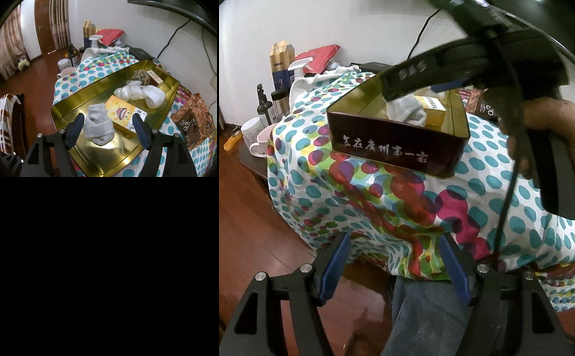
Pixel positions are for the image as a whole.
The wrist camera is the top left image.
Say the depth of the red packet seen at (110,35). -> 40 cm
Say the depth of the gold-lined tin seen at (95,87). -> 20 cm
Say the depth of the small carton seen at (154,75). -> 23 cm
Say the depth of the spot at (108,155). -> 12 cm
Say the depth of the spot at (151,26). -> 26 cm
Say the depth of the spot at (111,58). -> 32 cm
